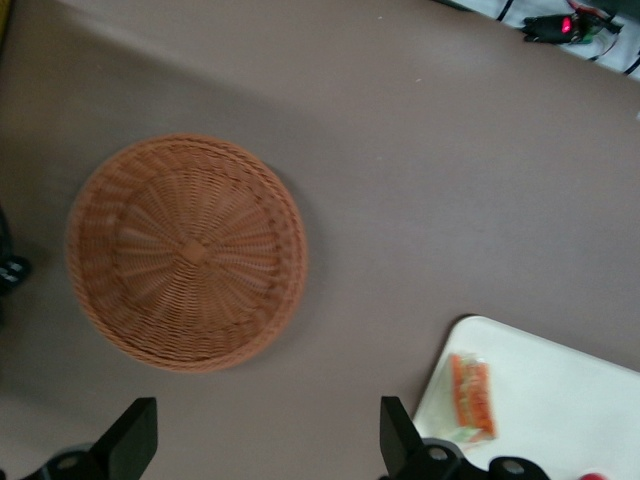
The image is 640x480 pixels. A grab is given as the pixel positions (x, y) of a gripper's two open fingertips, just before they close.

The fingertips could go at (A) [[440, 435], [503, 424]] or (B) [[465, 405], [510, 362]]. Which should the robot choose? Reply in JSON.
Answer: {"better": "A", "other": "finger_hits_object"}

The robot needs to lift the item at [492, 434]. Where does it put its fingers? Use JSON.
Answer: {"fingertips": [[443, 414], [498, 421]]}

